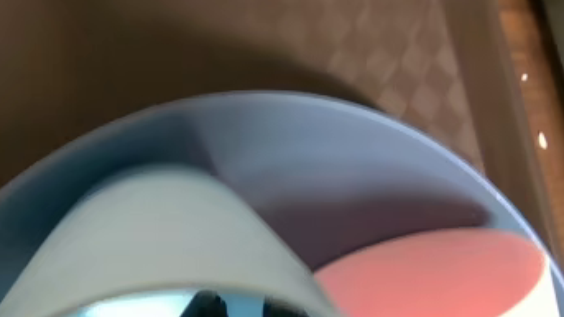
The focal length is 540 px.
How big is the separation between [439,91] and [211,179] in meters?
0.116

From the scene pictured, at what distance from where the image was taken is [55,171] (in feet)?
0.387

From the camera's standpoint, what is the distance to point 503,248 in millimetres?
148

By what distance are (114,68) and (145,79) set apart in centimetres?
1.1

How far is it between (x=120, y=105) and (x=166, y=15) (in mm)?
38

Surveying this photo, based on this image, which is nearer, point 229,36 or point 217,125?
point 217,125

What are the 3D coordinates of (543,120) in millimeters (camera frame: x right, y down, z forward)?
(117, -17, 249)

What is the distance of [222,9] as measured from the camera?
0.638 ft

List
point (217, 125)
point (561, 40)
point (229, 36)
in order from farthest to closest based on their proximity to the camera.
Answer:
point (561, 40) > point (229, 36) > point (217, 125)

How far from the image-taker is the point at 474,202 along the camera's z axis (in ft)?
0.549

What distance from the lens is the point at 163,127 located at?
0.133m

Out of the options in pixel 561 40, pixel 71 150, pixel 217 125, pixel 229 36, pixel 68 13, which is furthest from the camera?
pixel 561 40

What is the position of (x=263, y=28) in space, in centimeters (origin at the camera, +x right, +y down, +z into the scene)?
(-0.7, -4.9, 20.0)

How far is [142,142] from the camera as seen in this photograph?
13.2 centimetres

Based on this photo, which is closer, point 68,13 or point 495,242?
point 495,242

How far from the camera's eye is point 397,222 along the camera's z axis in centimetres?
17.9

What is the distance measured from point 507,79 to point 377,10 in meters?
0.062

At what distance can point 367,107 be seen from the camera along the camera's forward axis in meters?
0.212

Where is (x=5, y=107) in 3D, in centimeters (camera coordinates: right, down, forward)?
(-8.6, -1.6, 15.9)

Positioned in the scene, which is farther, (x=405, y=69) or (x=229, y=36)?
(x=405, y=69)

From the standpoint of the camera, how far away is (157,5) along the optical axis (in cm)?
18.4

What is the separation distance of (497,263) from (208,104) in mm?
87

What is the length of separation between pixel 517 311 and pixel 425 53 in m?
0.120
